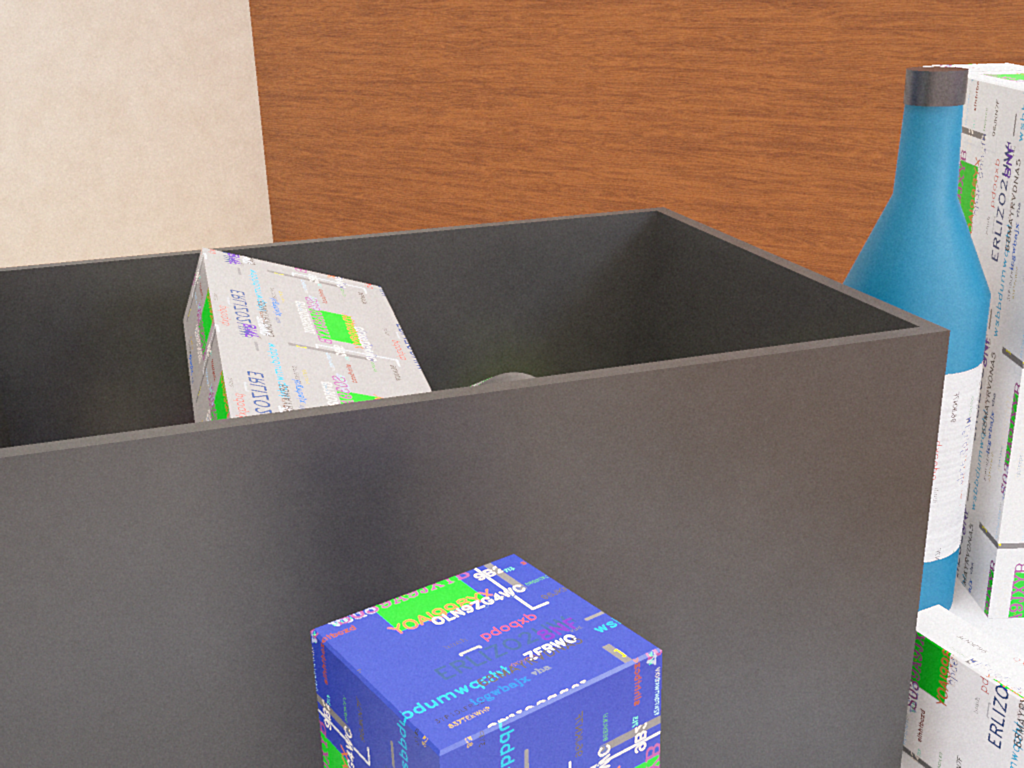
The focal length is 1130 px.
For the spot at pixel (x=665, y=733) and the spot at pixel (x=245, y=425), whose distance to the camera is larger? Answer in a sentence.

I'd go with the spot at pixel (x=665, y=733).

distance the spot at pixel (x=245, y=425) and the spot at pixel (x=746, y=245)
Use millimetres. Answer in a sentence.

They're about 303 mm apart.

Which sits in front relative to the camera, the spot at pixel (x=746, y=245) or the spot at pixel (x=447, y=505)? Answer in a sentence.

That's the spot at pixel (x=447, y=505).

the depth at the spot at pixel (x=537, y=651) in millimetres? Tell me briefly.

Around 292 mm.

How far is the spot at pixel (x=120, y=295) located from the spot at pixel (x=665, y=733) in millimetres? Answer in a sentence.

It's about 346 mm.

